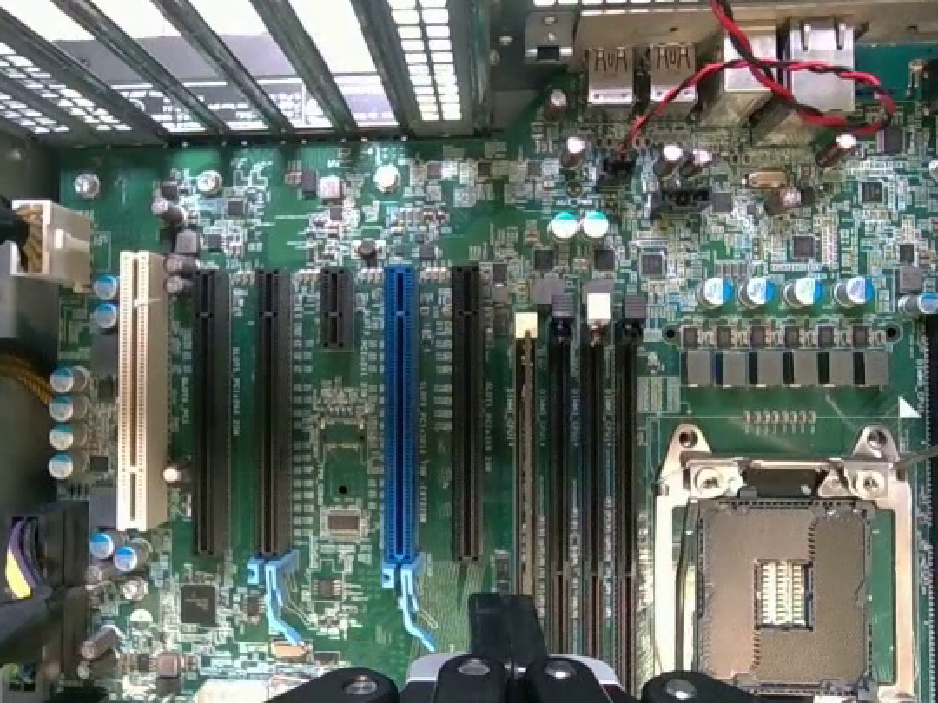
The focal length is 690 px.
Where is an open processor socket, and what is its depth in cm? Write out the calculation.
Position in the image: (787, 584)
Endpoints: (653, 584), (914, 586)
Size in the image = √((914 − 653)² + (586 − 584)²) = 261 px
Physical size ≈ 7.8 cm
Distance = focal length × physical size / size in the image = 690 × 7.8 / 261 = 20.6 cm
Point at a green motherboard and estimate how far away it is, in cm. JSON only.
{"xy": [344, 453], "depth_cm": 21.9}
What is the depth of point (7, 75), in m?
0.17
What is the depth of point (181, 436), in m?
0.22
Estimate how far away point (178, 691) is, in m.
0.22
